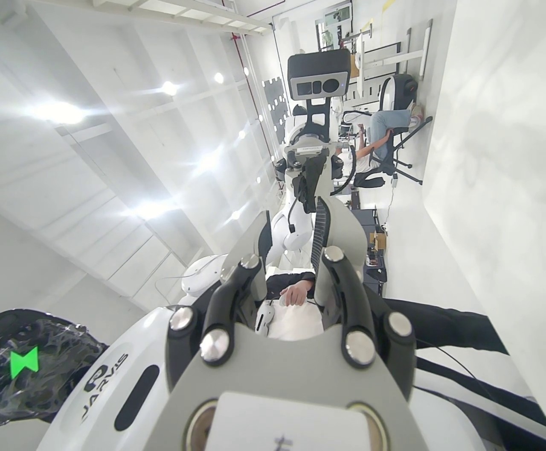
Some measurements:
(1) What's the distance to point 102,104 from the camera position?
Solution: About 2.52 metres
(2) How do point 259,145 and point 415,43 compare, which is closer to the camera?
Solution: Point 415,43
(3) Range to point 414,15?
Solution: About 2.12 metres
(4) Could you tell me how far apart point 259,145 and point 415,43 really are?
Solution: About 4.04 metres
